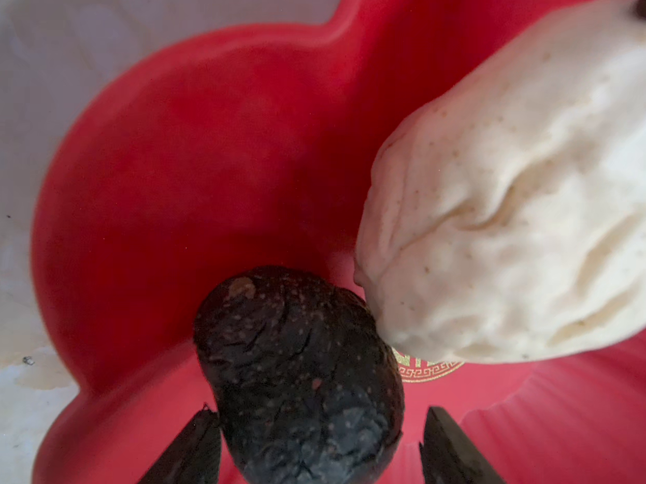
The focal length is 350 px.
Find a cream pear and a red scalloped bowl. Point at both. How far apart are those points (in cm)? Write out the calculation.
Cream pear: at (530, 179), depth: about 6.0 cm
Red scalloped bowl: at (147, 163), depth: about 6.7 cm
Difference across the image: about 6.9 cm
Depth difference = 6.7 - 6.0 = 0.7 cm
Total distance = sqrt(difference across the image^2 + depth difference^2) = sqrt(6.9^2 + 0.7^2) = 6.9 cm
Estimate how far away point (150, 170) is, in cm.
6.8
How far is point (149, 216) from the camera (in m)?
0.075
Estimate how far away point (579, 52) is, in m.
0.055
